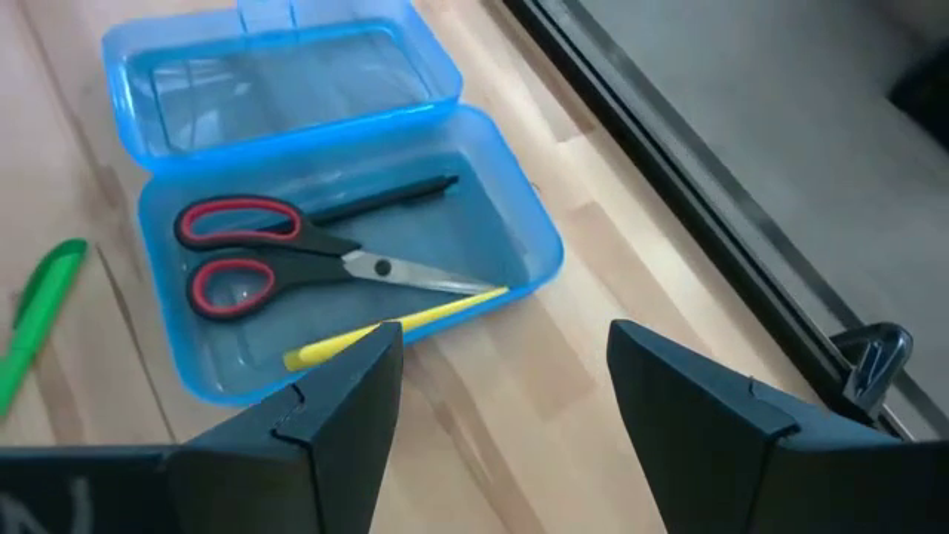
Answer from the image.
<question>Wedging a spacer between the green pen at (36, 321) and the black pen at (384, 196), should it be placed just right or left of the green pen at (36, 321) in the image?</question>
<answer>right</answer>
<question>To guard the black pen at (384, 196) against a sideways collision with the green pen at (36, 321), on which side of the black pen at (384, 196) should a bumper go, left or right?</question>
<answer>left</answer>
